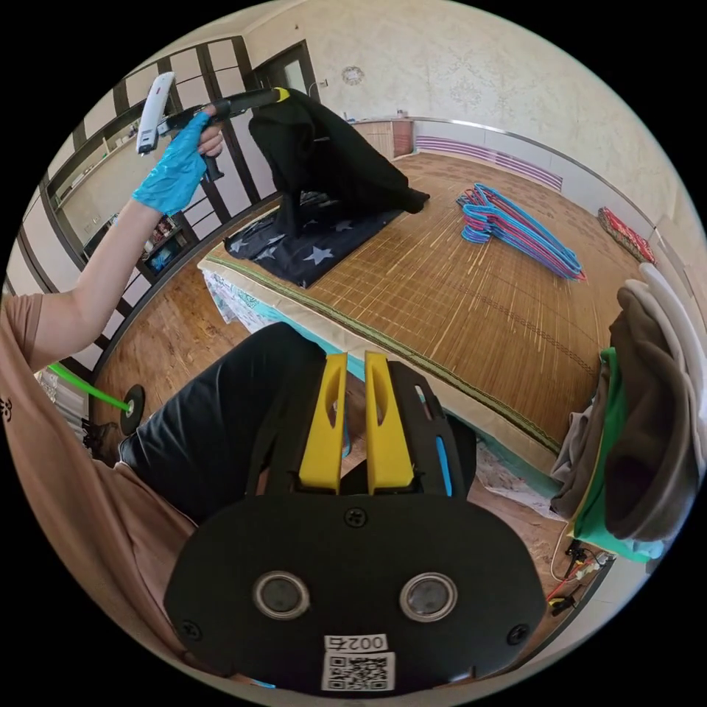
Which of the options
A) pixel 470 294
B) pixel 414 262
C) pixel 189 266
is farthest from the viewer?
pixel 189 266

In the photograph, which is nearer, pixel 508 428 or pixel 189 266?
pixel 508 428

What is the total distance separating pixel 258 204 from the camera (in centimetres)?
225.9

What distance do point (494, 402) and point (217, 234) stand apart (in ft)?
10.39

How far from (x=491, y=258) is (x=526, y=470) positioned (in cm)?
43.2

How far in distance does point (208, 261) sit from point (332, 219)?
44.9 cm

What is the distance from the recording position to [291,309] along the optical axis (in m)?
0.36

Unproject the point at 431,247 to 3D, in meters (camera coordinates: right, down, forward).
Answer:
(0.172, -0.248, 0.414)

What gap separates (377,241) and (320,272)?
0.542 ft

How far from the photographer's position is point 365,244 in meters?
0.44

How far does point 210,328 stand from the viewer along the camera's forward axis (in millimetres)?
1183

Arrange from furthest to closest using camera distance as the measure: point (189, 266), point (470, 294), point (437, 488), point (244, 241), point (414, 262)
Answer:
point (189, 266) > point (244, 241) > point (414, 262) > point (470, 294) > point (437, 488)

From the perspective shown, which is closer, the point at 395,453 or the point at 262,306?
the point at 395,453

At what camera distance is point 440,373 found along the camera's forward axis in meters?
0.26

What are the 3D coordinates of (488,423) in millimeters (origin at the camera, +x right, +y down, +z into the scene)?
(167, 85, 221)

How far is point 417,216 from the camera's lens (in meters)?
0.50

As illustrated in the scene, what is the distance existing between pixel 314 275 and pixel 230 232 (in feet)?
8.76

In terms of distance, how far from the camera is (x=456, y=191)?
63.9 centimetres

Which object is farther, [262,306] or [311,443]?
[262,306]

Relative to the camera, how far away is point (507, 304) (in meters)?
0.32

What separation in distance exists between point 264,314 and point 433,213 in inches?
22.14

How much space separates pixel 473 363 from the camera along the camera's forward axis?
267 millimetres

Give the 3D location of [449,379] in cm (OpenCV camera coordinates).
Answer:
(12.5, 3.0, 25.9)
